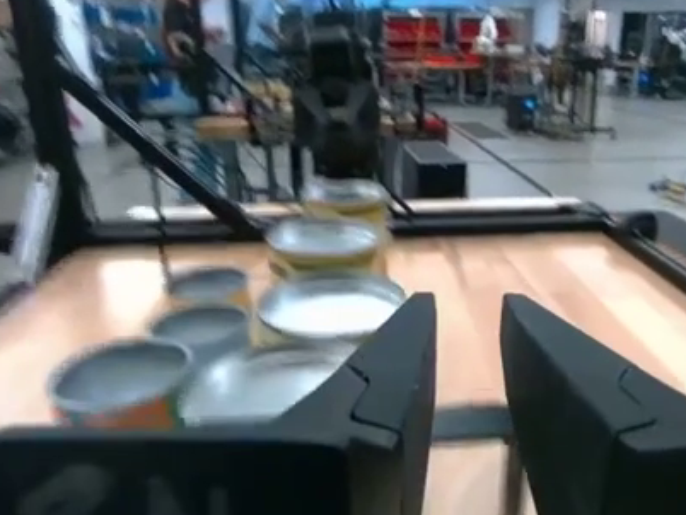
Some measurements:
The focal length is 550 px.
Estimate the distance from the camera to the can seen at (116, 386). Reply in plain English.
262 mm or so.

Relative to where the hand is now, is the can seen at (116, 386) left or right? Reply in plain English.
Looks like left.

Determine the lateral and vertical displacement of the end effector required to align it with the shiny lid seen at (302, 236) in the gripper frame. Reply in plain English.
The gripper should go 84 mm to the left and 64 mm down.

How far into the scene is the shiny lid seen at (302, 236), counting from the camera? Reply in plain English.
Somewhere near 334 mm.

